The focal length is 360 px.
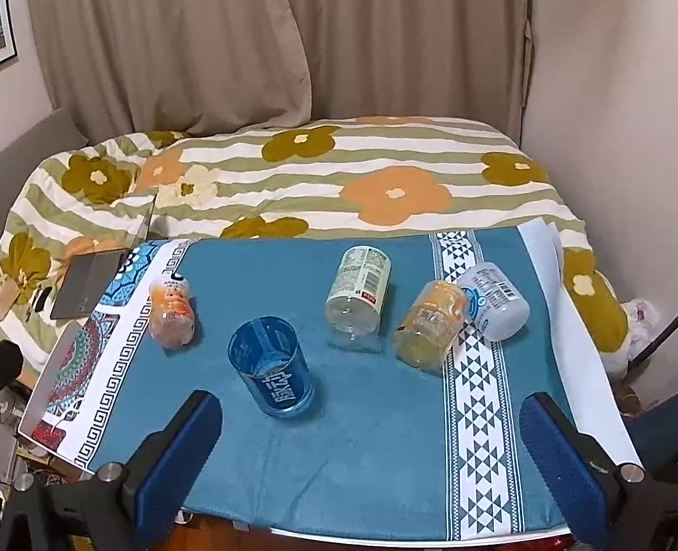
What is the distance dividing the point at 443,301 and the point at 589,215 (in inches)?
35.01

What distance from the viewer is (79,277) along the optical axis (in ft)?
2.698

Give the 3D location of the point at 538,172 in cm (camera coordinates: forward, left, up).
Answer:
(94.1, -60.5, 32.7)

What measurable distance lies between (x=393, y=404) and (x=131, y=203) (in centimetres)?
115.9

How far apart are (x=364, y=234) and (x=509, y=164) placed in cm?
56.7

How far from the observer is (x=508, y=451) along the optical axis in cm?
28.0

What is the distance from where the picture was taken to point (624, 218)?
0.721 meters

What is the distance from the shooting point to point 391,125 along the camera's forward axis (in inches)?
47.54

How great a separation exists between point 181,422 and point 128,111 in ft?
6.045

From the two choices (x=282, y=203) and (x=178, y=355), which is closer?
(x=178, y=355)

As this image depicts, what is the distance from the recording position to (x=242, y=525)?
0.869ft

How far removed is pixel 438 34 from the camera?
1.187m

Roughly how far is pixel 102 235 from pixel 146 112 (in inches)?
30.81

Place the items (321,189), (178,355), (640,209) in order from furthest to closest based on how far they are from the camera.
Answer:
(321,189) → (640,209) → (178,355)

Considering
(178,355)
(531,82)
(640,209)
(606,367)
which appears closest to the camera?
(178,355)

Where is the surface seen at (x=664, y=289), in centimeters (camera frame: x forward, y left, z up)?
(56.8, -75.2, -2.0)

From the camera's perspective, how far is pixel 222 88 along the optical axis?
1.343m

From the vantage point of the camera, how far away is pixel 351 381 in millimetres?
362

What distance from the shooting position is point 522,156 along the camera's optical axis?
1045 millimetres

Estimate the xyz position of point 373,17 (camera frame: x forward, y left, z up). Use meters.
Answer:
(1.161, -0.113, 1.050)

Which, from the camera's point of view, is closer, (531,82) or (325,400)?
(325,400)

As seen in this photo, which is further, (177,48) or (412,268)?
(177,48)

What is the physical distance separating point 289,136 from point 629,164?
1.115m
